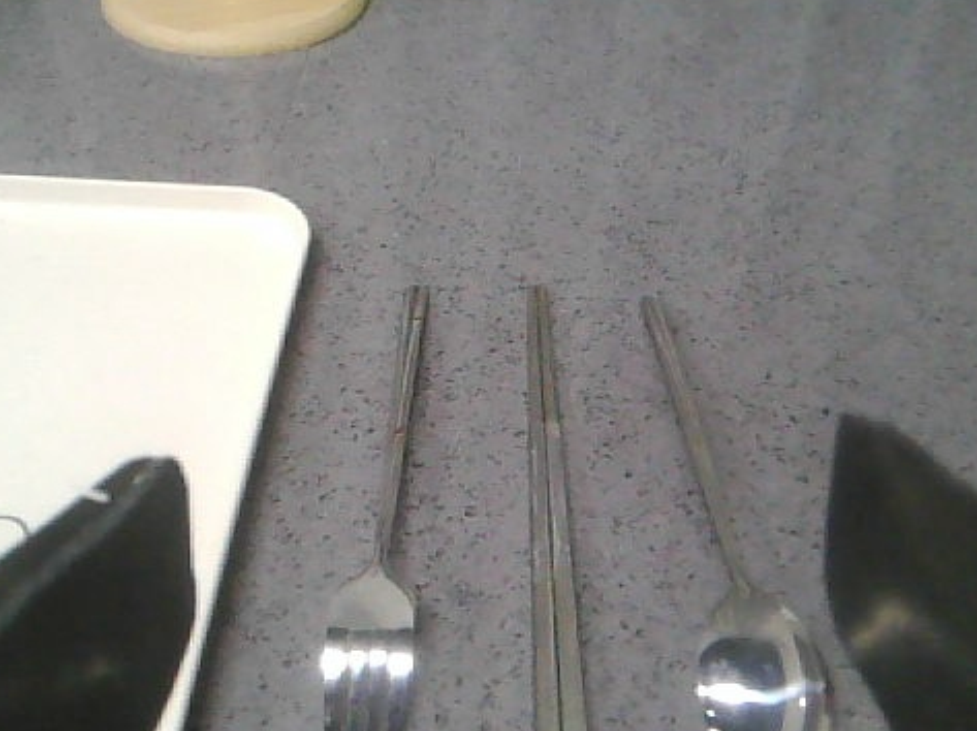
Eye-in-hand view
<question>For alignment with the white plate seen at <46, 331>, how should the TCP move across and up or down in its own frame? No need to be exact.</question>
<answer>left 17 cm, down 9 cm</answer>
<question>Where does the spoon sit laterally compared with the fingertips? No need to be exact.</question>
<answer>right 7 cm</answer>
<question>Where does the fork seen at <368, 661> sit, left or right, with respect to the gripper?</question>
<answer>left</answer>
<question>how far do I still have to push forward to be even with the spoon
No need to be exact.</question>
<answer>about 12 cm</answer>
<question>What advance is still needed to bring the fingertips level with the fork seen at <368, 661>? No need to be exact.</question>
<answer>about 13 cm</answer>
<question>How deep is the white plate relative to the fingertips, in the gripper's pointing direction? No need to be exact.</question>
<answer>about 24 cm</answer>
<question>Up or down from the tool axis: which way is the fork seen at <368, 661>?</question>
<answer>down</answer>
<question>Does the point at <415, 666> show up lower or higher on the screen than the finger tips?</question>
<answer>lower</answer>
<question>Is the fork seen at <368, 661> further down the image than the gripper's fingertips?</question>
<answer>yes</answer>
